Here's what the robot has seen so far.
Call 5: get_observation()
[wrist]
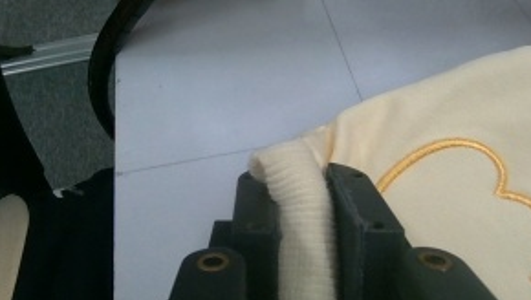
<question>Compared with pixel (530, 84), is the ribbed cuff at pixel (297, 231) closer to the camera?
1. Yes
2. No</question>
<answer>1</answer>
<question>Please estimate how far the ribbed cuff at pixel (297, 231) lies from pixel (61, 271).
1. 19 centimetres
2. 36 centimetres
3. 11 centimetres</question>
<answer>1</answer>
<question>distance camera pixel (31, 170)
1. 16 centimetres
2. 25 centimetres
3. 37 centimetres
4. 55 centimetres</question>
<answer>3</answer>
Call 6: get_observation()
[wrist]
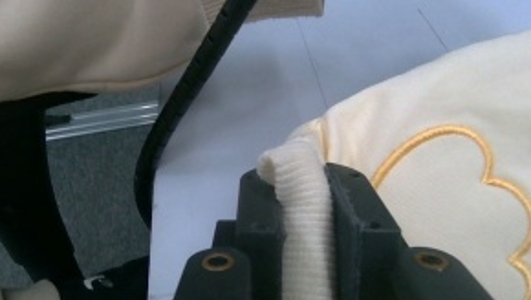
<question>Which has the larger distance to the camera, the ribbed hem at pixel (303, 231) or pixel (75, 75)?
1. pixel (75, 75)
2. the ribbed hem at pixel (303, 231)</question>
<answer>1</answer>
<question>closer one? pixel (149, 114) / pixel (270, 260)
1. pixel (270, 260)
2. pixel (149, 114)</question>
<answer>1</answer>
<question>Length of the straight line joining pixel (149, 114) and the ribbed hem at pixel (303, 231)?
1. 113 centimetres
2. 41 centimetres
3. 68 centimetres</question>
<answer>1</answer>
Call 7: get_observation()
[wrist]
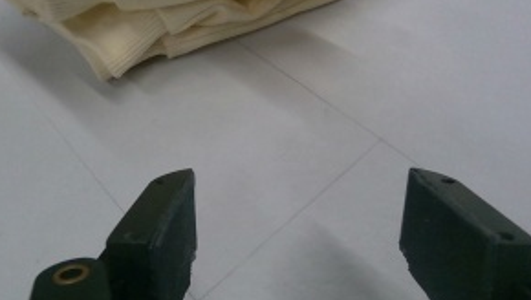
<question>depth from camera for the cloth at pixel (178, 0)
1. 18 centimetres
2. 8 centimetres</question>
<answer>1</answer>
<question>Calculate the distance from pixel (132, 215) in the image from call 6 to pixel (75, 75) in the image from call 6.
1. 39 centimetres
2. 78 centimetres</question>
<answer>2</answer>
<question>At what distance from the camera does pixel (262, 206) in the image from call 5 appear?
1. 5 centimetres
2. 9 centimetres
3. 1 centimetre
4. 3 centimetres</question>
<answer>2</answer>
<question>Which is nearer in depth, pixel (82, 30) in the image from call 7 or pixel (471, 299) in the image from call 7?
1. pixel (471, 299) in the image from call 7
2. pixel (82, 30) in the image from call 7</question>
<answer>1</answer>
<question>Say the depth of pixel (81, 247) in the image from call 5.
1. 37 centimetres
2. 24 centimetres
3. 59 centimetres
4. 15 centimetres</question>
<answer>2</answer>
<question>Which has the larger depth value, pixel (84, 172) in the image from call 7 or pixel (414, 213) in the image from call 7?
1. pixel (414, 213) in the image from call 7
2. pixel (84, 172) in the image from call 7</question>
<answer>2</answer>
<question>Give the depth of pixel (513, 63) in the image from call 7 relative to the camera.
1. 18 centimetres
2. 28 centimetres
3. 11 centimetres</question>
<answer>1</answer>
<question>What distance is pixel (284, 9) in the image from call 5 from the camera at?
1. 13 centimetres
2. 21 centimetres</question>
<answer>2</answer>
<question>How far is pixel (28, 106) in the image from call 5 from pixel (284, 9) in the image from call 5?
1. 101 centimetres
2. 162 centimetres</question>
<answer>1</answer>
